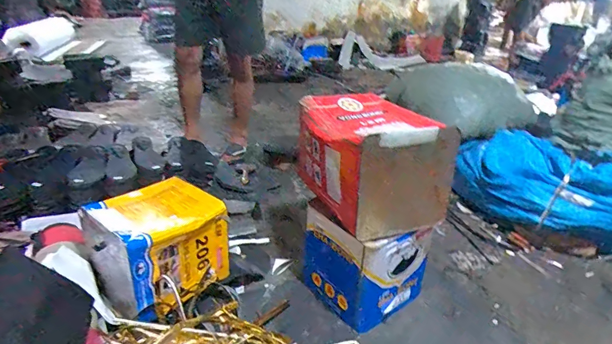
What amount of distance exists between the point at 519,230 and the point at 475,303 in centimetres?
39.0

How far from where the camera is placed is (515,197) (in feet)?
4.163

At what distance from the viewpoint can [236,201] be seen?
134.2cm

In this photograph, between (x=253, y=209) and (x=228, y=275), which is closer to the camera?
(x=228, y=275)

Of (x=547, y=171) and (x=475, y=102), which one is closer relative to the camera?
(x=547, y=171)

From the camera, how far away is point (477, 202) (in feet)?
4.450

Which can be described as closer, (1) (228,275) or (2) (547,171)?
(1) (228,275)

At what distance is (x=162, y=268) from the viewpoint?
87.9 centimetres

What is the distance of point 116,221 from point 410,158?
26.34 inches

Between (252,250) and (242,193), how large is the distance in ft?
0.822

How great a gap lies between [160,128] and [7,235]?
1.078 meters

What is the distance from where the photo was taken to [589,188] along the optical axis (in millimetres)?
1177

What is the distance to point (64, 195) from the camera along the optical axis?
135.4 cm

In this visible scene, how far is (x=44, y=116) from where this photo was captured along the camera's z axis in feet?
4.600

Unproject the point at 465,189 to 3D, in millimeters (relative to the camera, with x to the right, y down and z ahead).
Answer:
(554, 60, 1378)

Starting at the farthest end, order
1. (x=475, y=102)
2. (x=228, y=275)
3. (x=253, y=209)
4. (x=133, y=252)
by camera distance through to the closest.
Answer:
1. (x=475, y=102)
2. (x=253, y=209)
3. (x=228, y=275)
4. (x=133, y=252)

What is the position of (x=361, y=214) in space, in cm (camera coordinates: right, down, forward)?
(11.3, 8.7, 81.5)

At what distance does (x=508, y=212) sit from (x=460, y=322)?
1.579 feet

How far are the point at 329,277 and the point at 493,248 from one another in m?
0.585

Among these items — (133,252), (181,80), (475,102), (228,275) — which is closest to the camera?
(133,252)

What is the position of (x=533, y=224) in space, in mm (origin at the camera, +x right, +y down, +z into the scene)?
(713, 163, 1245)

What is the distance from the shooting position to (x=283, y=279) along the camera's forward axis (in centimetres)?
109.6

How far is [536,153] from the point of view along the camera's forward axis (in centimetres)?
126.0
